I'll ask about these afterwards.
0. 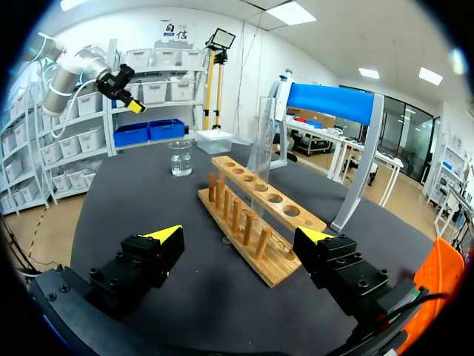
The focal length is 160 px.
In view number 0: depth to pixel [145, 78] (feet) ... 4.7
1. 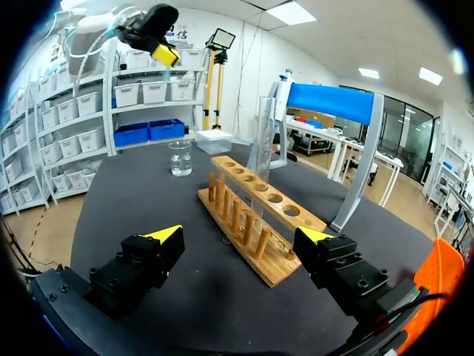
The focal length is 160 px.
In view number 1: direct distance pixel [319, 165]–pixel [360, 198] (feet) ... 8.9
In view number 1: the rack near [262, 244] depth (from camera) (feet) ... 0.6
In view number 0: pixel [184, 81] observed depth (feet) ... 4.6
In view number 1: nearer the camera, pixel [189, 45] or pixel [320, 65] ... pixel [189, 45]
